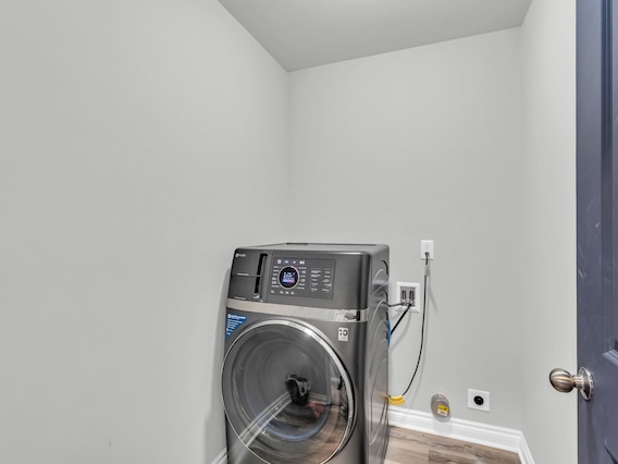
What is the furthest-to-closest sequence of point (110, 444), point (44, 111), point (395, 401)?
point (395, 401), point (110, 444), point (44, 111)

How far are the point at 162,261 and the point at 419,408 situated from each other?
1711 mm

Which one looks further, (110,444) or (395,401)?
(395,401)

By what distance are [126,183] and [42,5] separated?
512mm

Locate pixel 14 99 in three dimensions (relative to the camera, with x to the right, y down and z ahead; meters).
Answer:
(-0.74, -0.33, 0.83)

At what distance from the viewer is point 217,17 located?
5.20ft

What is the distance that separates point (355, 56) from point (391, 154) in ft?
2.19

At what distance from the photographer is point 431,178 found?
1.97 meters

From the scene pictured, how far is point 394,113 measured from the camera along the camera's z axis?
6.72 feet

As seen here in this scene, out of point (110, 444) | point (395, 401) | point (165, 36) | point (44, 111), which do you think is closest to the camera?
point (44, 111)

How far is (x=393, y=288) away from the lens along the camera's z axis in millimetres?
2045

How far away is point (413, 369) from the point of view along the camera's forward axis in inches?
78.7

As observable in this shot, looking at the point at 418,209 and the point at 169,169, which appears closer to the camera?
the point at 169,169

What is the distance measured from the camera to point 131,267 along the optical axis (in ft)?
3.75

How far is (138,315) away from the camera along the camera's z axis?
117cm

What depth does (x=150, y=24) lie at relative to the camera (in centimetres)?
122

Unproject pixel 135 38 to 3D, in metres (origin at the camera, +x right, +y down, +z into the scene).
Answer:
(-0.61, -0.68, 1.16)

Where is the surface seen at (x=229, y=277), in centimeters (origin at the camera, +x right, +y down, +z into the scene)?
(-40, 23, 165)

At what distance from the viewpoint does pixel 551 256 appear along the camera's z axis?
4.34 ft

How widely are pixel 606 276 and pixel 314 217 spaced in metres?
1.71

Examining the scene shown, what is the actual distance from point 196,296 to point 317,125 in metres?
1.40

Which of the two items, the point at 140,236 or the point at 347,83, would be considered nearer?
the point at 140,236

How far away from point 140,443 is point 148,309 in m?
0.47
